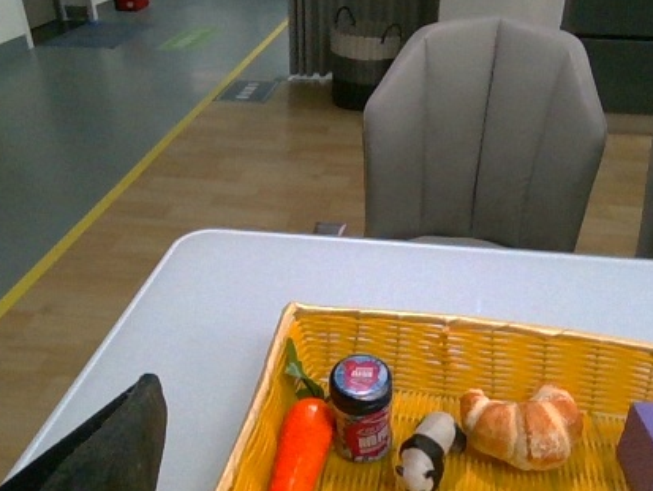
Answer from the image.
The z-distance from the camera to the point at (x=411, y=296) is 0.72 m.
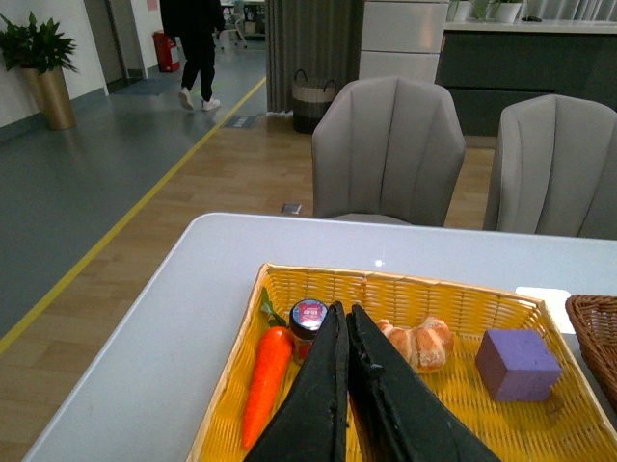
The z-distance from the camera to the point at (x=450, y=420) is 0.06 m.
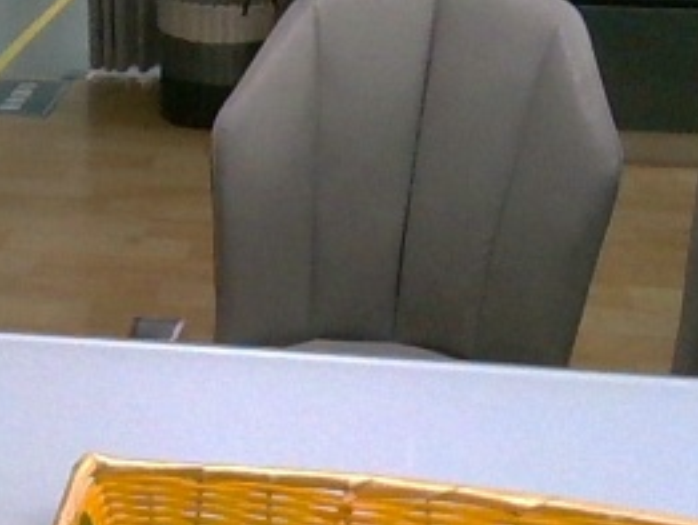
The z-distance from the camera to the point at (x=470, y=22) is 1.13 m.
